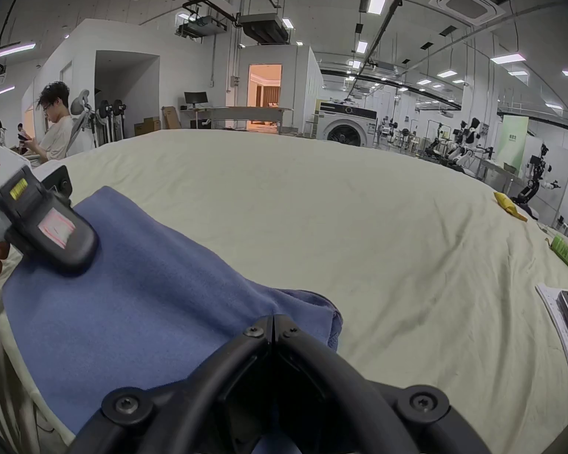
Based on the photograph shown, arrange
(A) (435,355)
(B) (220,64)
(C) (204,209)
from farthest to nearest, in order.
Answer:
(B) (220,64) → (C) (204,209) → (A) (435,355)

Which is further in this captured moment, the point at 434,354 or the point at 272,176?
the point at 272,176

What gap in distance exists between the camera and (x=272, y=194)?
0.309 metres

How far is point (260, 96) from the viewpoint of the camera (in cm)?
669.8

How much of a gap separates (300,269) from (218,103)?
282.63 inches

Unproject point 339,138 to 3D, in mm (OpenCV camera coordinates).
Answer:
(628, -992, 2184)

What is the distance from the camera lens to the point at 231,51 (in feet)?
16.322

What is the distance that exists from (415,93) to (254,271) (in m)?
9.473

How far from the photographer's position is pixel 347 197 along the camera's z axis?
32.5cm

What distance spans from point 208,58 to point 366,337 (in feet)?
25.396

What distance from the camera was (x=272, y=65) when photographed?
18.563 feet

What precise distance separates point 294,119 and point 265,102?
1518mm

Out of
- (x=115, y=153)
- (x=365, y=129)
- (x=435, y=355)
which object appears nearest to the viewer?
(x=435, y=355)

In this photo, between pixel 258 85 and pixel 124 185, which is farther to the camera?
pixel 258 85

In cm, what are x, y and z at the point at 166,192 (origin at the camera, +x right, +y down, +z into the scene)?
(-18.5, -5.5, 29.7)

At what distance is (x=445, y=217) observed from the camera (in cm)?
29.9

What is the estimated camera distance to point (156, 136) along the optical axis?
0.851 m

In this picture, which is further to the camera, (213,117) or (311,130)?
(311,130)

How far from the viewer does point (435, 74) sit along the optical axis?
5330 mm

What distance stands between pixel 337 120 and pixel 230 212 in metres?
2.025

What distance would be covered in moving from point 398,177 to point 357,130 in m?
1.712

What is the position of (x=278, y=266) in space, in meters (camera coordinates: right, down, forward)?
(-0.004, 0.035, 0.181)

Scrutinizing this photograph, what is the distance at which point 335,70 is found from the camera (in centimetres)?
692.7
